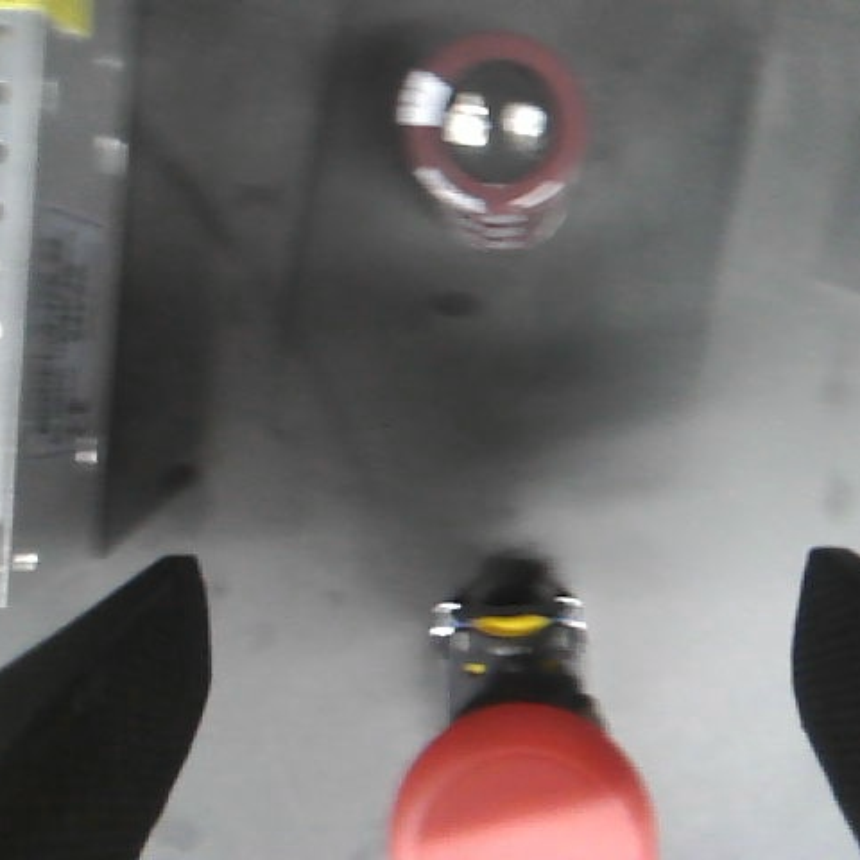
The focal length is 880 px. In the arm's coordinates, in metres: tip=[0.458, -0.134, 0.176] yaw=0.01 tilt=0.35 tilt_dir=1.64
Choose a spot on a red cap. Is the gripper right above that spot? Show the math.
Red cap: at (522, 780)
Going straight down, the gripper lands at: (505, 510)
Gap right in the picture ≈ 0.003 m
Gap up in the picture ≈ -0.026 m
Picture right, in the arm's axes = (cos(yaw), sin(yaw)) = (cos(0.01), sin(0.01)) = (1.000, 0.010)
Picture up, in the arm's axes = (-sin(yaw), cos(yaw)) = (-0.010, 1.000)
Move = gap right · picture right + gap up · picture up = 0.003 · (1.000, 0.010) + (-0.026) · (-0.010, 1.000) = (0.003, -0.026) m
Goal = tip + move = (0.458, -0.134) + (0.003, -0.026) = (0.461, -0.160) m
Distance to move = √(0.003² + (-0.026)²) = 0.026 m
Lined up (within 0.02 m)? 0.026 ≥ 0.02, so no
